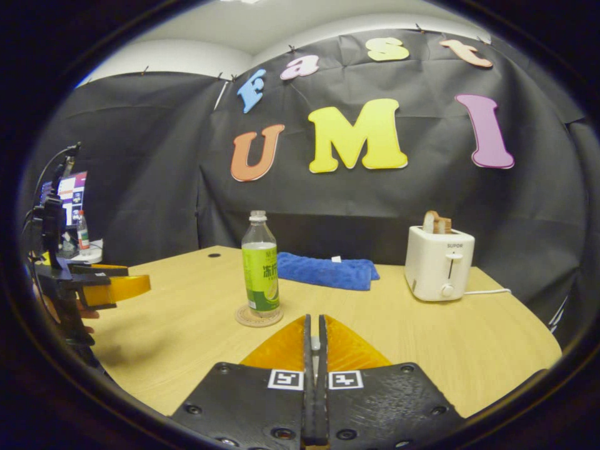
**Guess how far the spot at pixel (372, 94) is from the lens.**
I'd say 55.0 cm.

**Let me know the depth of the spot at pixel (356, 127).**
Looks like 59.8 cm.

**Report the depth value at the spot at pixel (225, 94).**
It's 107.2 cm away.

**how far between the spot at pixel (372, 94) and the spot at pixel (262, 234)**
Straight line: 69.4 cm.

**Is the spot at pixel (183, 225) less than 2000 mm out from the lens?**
Yes.

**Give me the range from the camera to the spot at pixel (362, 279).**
Roughly 48.1 cm.

